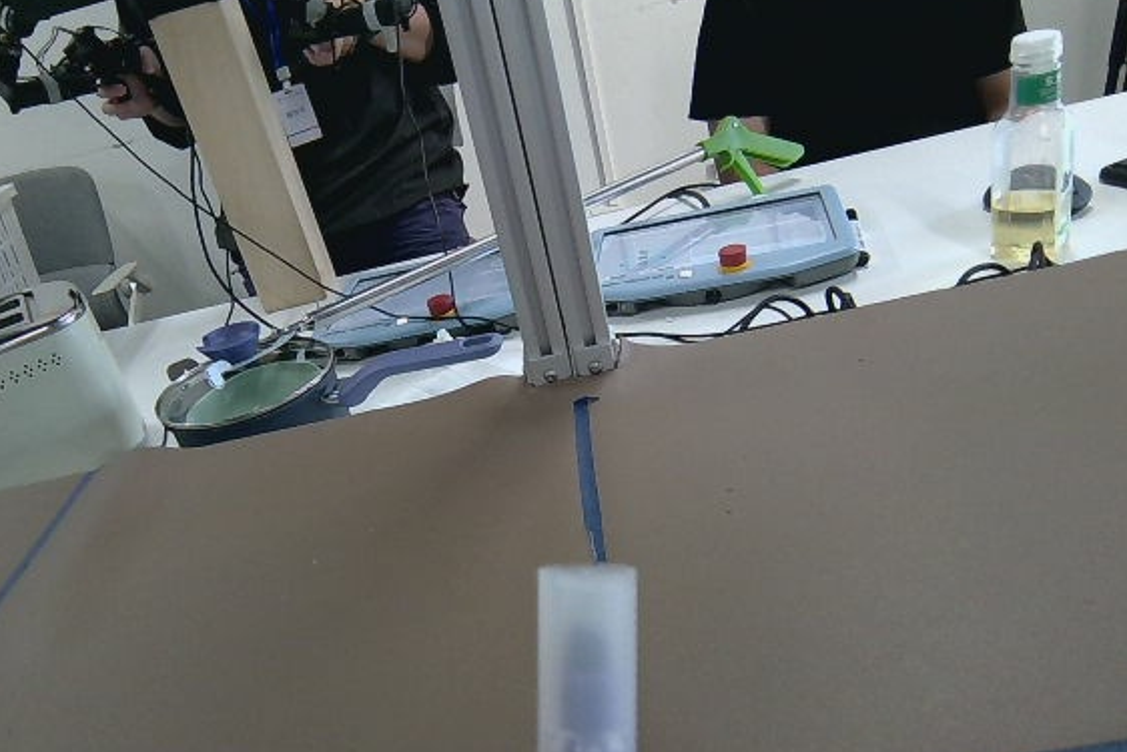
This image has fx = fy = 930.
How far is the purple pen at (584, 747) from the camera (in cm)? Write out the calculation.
True span ≈ 1.5 cm
Endpoints: (538, 748), (634, 747)
Span in pixels = √((634 − 538)² + (748 − 747)²) = 96 px
Distance = focal length × true span ÷ span in pixels = 930 × 1.5 ÷ 96 = 14.5 cm
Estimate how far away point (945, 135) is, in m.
1.25
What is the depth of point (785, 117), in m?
1.46
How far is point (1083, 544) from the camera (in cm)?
42.2
